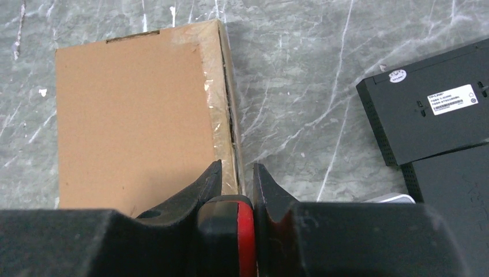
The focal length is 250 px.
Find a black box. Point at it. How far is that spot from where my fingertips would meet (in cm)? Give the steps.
Where the fingertips would meet: pixel (239, 168), depth ~ 14.9 cm
Black box: pixel (405, 95), depth ~ 26.5 cm
Ahead = object depth - fingertip depth = 26.5 - 14.9 = 11.6 cm
Right of the fingertips ~ 17.3 cm
Down from the fingertips ~ -6.3 cm
Total distance = sqrt(ahead**2 + right**2 + down**2) = sqrt(11.6**2 + 17.3**2 + (-6.3)**2) = 21.8 cm
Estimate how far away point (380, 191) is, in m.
0.280
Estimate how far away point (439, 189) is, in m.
0.251
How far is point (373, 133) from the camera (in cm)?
28.8
